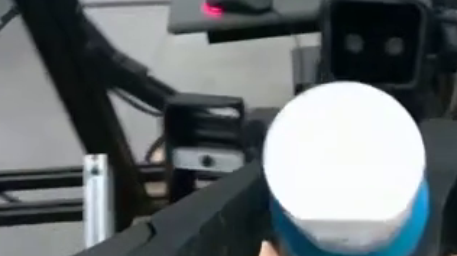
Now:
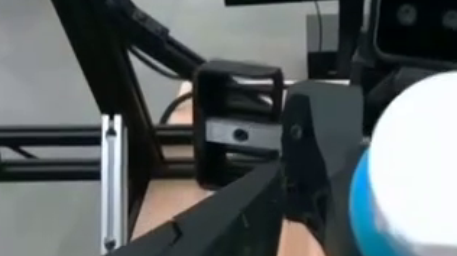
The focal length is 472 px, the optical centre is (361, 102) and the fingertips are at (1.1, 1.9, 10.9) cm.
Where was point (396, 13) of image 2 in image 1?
[345, 43]
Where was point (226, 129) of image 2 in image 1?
[194, 156]
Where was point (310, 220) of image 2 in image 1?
[272, 237]
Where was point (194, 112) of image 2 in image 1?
[165, 143]
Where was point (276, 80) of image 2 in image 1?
[240, 109]
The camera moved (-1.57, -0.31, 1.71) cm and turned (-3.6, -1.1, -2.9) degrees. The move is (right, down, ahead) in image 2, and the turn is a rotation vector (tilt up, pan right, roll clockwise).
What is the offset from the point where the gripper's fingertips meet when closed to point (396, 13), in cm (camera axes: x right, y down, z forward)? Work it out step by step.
In image 1: (345, 43)
Lens distortion: small
Without the rotation = (345, 43) rotated by (3.6, 1.1, 2.9) degrees = (358, 12)
Disparity in x = 358 - 396 = -38 px
Pixels from centre = 358 - 361 = -3 px
Depth = (focal length × move right - pixels from centre × move ahead) / disparity = (472 × (-1.57) - (-3) × 1.71) / (-38) = (-741.04 - (-5.13)) / (-38) = -735.91 / (-38) = 19.4 cm
Right of the camera = (x - centre x) × depth / focal length = (396 - 361) × 19.4 / 472 = 1.4 cm
Down from the camera = (y - centre y) × depth / focal length = (13 - 102) × 19.4 / 472 = -3.7 cm
Offset = (right, down, depth) - fingertips = (1.4, -3.7, 19.4) - (1.1, 1.9, 10.9) = (0.3, -5.6, 8.5) cm
Between the fingers? no
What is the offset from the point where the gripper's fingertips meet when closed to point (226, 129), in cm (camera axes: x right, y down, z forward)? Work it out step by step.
In image 1: (194, 156)
Lens distortion: small
Without the rotation = (194, 156) rotated by (3.6, 1.1, 2.9) degrees = (203, 118)
Disparity in x = 203 - 226 = -23 px
Pixels from centre = 203 - 361 = -158 px
Depth = (focal length × move right - pixels from centre × move ahead) / disparity = (472 × (-1.57) - (-158) × 1.71) / (-23) = (-741.04 - (-270.18)) / (-23) = -470.86 / (-23) = 20.5 cm
Right of the camera = (x - centre x) × depth / focal length = (226 - 361) × 20.5 / 472 = -5.9 cm
Down from the camera = (y - centre y) × depth / focal length = (129 - 102) × 20.5 / 472 = 1.2 cm
Offset = (right, down, depth) - fingertips = (-5.9, 1.2, 20.5) - (1.1, 1.9, 10.9) = (-7.0, -0.7, 9.6) cm
Between the fingers? no
